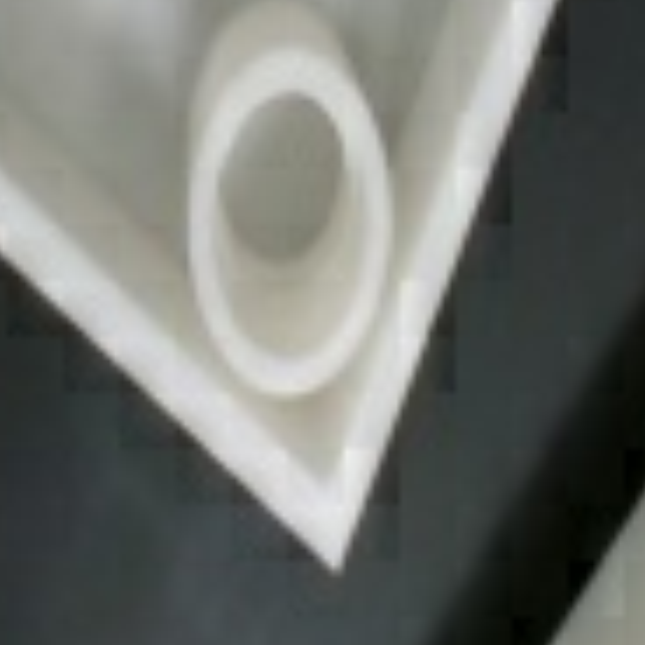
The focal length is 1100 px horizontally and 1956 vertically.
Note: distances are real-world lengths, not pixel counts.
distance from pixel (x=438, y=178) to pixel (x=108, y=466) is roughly 3in
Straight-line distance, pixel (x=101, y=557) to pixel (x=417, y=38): 3in.
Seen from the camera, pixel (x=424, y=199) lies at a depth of 7in.
